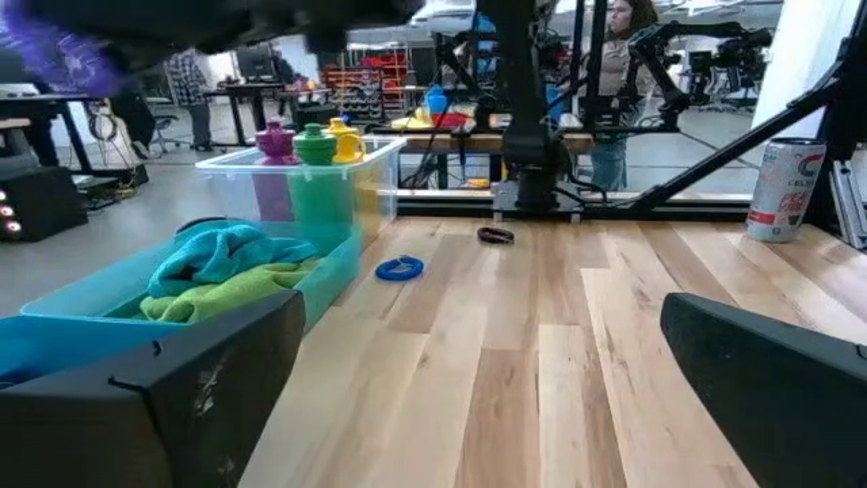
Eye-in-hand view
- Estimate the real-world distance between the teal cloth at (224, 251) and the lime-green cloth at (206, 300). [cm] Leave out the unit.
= 7.2
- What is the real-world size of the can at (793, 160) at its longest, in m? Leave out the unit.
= 0.149
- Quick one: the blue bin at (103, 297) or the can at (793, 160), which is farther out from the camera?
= can
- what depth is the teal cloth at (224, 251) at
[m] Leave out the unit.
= 0.454
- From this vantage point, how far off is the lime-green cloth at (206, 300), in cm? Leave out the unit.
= 39.8
